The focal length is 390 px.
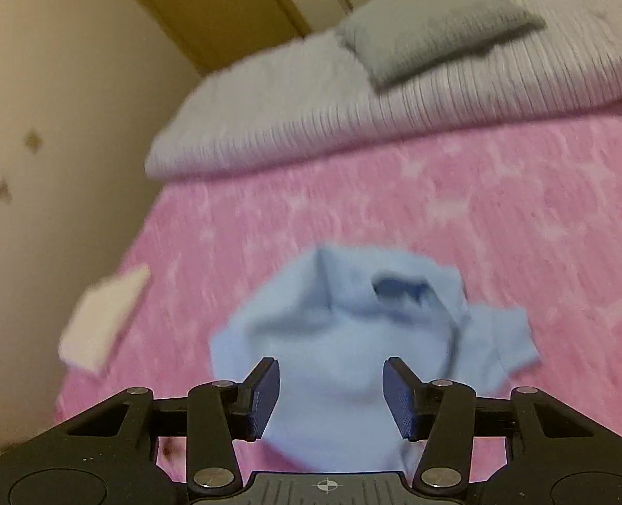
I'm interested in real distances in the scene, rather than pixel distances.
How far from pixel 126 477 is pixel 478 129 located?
0.803 metres

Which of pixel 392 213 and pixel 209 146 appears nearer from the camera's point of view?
pixel 392 213

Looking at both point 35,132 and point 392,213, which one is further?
point 35,132

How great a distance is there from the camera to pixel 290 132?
3.044 feet

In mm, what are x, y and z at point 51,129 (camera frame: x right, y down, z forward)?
(-1278, -620, 1516)

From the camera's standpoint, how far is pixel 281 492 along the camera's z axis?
54 mm

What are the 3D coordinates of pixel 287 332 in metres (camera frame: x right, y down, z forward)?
(-0.031, 0.101, 0.483)

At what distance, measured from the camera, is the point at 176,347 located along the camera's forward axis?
2.609ft

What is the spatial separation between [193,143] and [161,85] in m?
1.242

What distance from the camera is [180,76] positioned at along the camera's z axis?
214.8 centimetres

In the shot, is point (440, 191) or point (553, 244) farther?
point (440, 191)

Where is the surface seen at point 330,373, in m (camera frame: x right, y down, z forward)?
(0.023, 0.147, 0.454)

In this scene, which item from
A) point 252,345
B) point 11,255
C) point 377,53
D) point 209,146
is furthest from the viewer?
point 11,255

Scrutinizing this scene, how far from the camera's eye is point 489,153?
0.655 m

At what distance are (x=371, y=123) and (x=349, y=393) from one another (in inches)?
23.61

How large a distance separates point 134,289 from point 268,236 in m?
0.400

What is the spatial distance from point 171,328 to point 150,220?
1.887ft

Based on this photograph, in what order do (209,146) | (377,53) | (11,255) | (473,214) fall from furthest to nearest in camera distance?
1. (11,255)
2. (209,146)
3. (377,53)
4. (473,214)

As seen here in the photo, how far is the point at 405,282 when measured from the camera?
495 mm

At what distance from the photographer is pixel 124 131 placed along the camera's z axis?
1.850 meters

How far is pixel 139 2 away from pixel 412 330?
97.85 inches

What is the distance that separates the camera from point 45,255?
149.2cm

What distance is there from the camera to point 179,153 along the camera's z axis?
3.909 feet
